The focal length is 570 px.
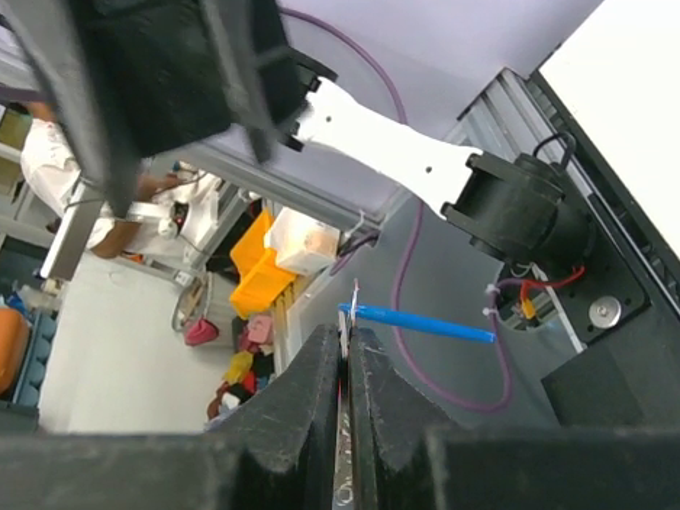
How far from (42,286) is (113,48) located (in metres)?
2.941

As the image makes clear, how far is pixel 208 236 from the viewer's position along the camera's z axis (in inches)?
55.97

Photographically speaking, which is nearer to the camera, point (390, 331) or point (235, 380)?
point (390, 331)

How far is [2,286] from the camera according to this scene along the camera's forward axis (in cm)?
272.5

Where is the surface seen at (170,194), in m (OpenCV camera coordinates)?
(-0.439, -0.155, 1.493)

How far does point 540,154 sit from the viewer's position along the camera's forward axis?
63.3cm

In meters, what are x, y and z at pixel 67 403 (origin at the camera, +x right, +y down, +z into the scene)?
(-1.084, 0.592, 2.275)

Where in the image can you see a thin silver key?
[347,502]

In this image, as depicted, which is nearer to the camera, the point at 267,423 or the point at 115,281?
the point at 267,423

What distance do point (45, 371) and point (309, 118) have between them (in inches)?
86.27

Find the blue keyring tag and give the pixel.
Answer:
[424, 322]

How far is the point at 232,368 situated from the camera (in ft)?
8.676

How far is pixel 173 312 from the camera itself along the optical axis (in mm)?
2874

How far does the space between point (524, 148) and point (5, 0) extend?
22.82 inches

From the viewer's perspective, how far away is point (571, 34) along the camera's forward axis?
716mm

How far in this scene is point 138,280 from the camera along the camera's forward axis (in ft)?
9.484

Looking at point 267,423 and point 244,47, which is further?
point 244,47

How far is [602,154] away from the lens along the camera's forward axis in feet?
1.843

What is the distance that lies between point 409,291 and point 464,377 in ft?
0.535
